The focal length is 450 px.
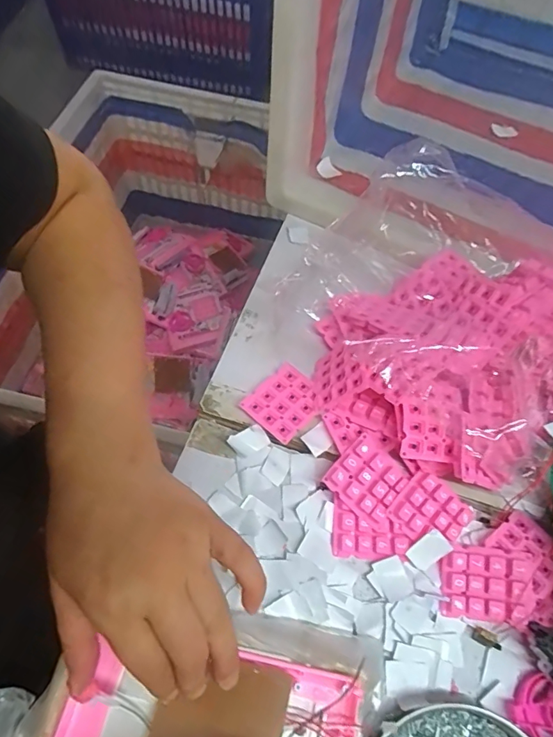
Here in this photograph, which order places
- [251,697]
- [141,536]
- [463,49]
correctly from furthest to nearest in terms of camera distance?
1. [463,49]
2. [251,697]
3. [141,536]

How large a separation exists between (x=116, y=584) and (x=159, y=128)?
1.17 m

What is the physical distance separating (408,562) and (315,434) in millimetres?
118

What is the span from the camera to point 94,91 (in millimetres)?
1079

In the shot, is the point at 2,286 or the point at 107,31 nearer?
the point at 2,286

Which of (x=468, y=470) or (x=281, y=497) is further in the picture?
(x=281, y=497)

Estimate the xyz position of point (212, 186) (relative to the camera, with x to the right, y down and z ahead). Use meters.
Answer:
(-0.167, -0.476, 1.241)

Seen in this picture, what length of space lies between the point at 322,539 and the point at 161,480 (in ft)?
0.47

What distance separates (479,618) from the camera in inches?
12.11

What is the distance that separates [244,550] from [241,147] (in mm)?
1082

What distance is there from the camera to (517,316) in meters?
0.38

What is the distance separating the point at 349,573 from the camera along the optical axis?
322mm

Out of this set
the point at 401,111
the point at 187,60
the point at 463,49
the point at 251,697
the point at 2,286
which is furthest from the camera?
the point at 187,60

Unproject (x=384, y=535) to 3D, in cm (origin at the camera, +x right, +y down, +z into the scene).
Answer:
(8.2, 12.7, 33.4)

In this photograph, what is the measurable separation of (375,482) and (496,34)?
66.0 cm

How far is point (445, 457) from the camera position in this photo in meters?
0.33

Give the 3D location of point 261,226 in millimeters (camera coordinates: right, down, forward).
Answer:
(-42, -396, 1317)

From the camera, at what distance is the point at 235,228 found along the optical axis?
1352mm

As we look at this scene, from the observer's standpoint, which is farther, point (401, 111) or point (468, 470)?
point (401, 111)

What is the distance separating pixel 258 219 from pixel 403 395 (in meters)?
1.08

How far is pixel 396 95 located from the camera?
2.053ft

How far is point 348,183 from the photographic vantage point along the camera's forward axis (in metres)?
0.51

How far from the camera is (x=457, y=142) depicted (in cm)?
56.7
